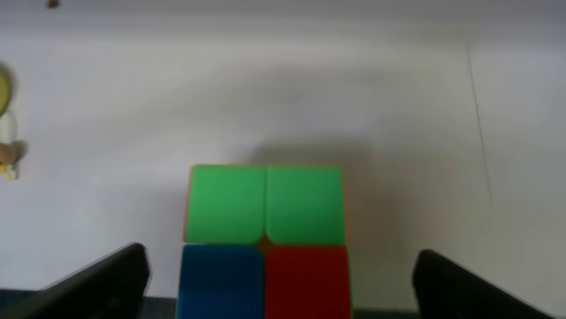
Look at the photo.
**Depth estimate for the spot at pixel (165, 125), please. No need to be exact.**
Depth: 175 mm.

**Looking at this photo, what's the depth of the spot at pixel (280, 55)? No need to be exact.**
Close to 190 mm.

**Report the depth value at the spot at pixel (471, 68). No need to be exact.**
187 mm, roughly.

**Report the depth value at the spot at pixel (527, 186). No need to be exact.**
The camera is 165 mm from the spot at pixel (527, 186).

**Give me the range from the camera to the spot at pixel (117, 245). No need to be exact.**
Looks like 155 mm.

